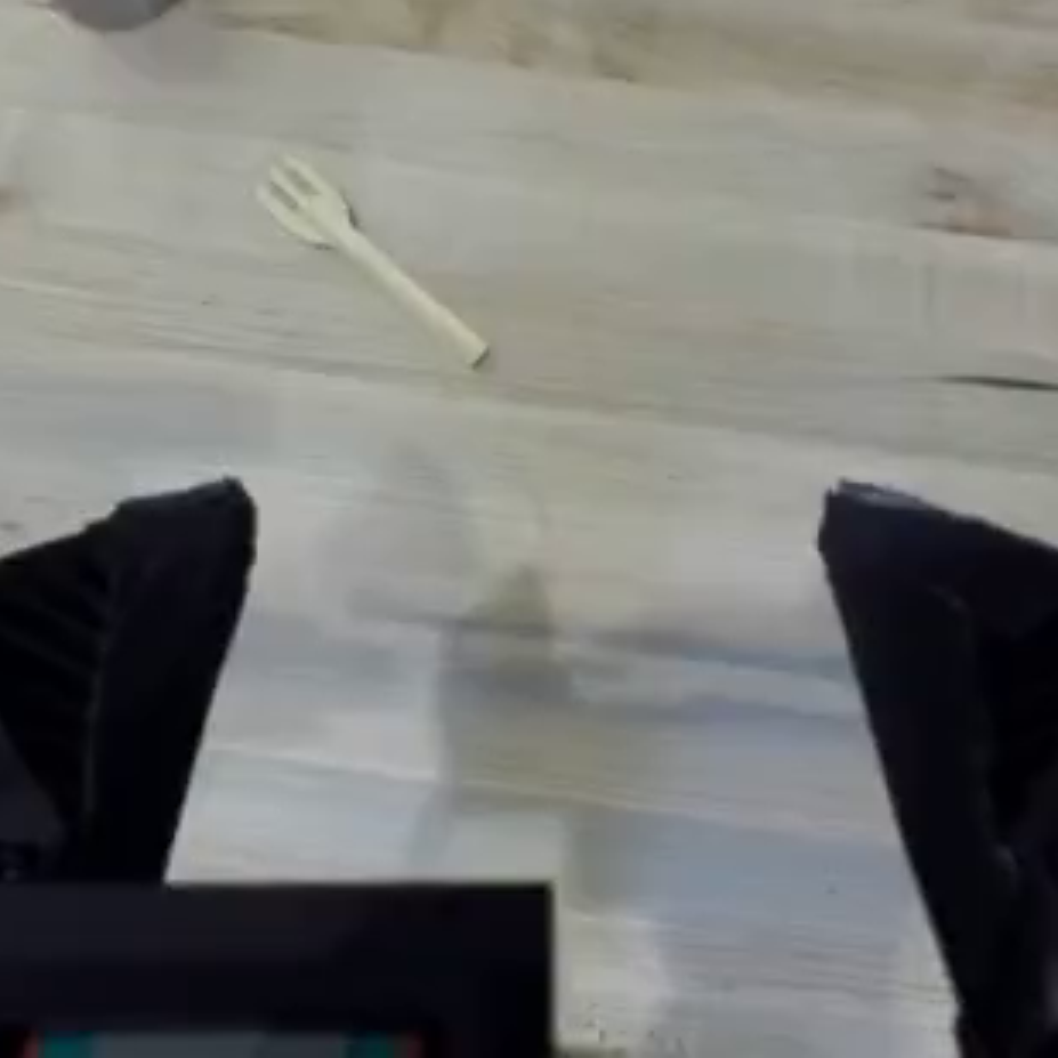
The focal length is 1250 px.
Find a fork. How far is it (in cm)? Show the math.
Pixel: (374, 258)
Endpoints: (270, 169), (466, 365)
Size in pixels = sqrt((466 - 270)**2 + (365 - 169)**2) = 277 px
Real size ~ 11.2 cm
Distance from the camera = focal length * real size / size in pixels = 1250 * 11.2 / 277 = 50.5 cm
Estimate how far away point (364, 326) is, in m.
0.491
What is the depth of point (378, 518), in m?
0.479
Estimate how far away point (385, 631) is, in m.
0.473
